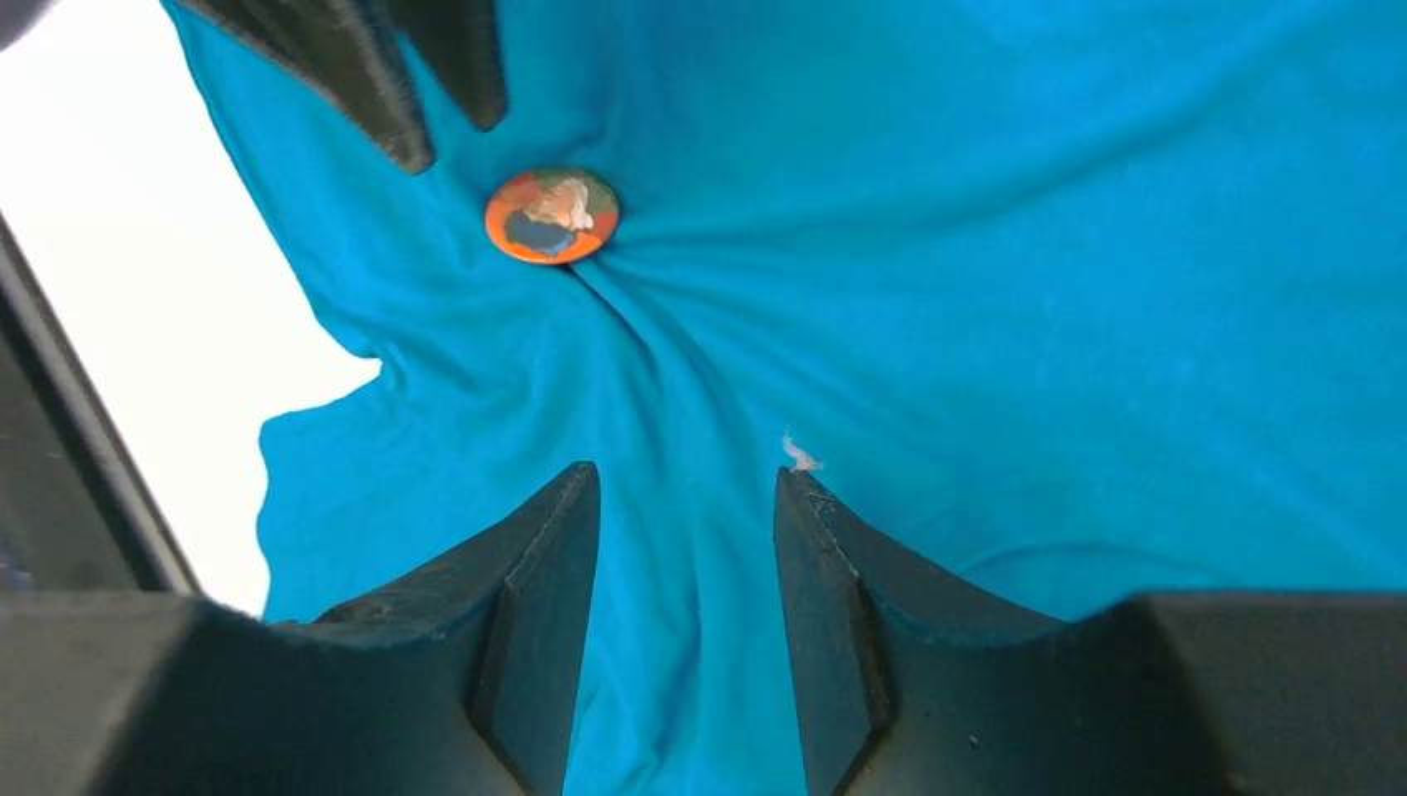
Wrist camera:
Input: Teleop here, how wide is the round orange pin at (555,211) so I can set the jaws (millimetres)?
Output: Approx. 44 mm
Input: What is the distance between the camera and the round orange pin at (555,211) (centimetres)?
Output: Approx. 24 cm
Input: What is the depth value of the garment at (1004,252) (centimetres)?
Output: Approx. 21 cm
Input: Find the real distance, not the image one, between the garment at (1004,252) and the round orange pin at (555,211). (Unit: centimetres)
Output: Approx. 14 cm
